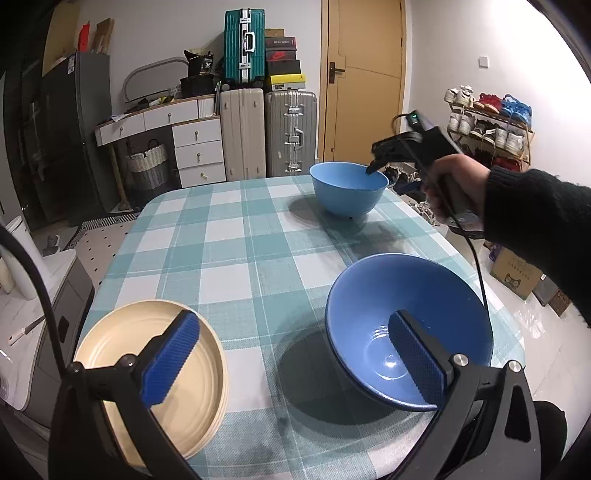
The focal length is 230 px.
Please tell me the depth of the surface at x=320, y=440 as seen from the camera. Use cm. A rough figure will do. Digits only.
15
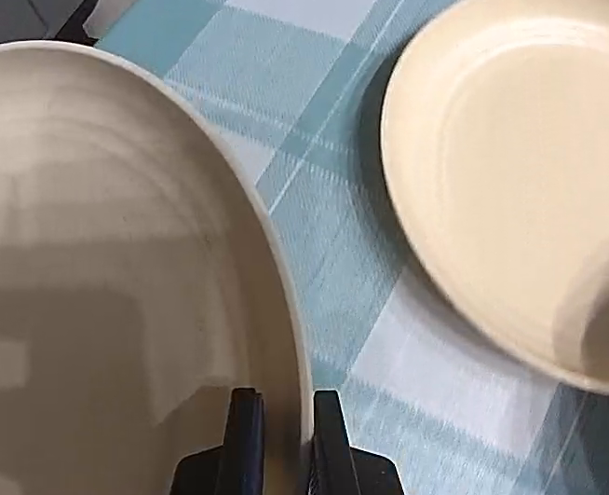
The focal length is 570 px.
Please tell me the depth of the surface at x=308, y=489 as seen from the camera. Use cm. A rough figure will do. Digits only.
11
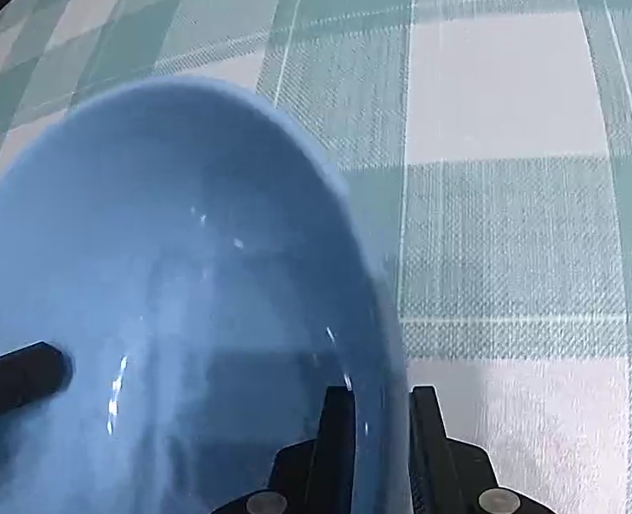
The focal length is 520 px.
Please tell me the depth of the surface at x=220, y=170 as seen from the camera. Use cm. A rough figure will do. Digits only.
15
